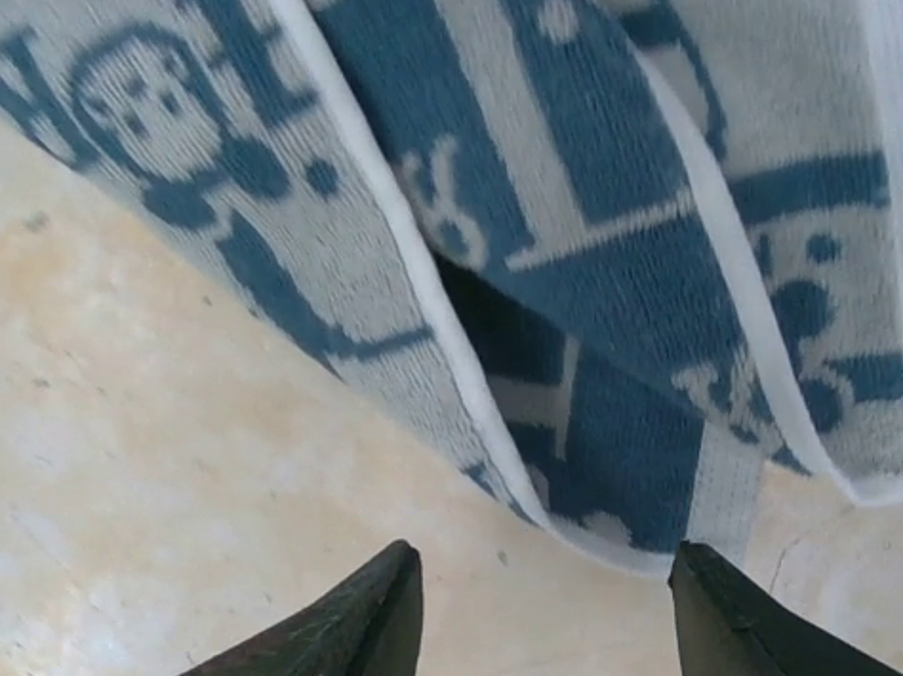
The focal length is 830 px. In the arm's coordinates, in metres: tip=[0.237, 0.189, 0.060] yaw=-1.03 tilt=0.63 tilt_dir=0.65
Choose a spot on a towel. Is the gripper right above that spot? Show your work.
Towel: at (581, 204)
Where the gripper would land: (566, 501)
Error right in the picture ≈ 0.004 m
Error up in the picture ≈ 0.062 m
Picture right, in the arm's axes = (cos(yaw), sin(yaw)) = (cos(-1.03), sin(-1.03)) = (0.515, -0.857)
Picture up, in the arm's axes = (-sin(yaw), cos(yaw)) = (0.857, 0.515)
Move = error right * picture right + error up * picture up = 0.004 * (0.515, -0.857) + 0.062 * (0.857, 0.515) = (0.055, 0.029) m
New position = tip + move = (0.237, 0.189) + (0.055, 0.029) = (0.292, 0.218) m
Distance to move = sqrt(0.055^2 + 0.029^2) = 0.062 m
Lined up (within 0.02 m)? 0.062 >= 0.02, so no
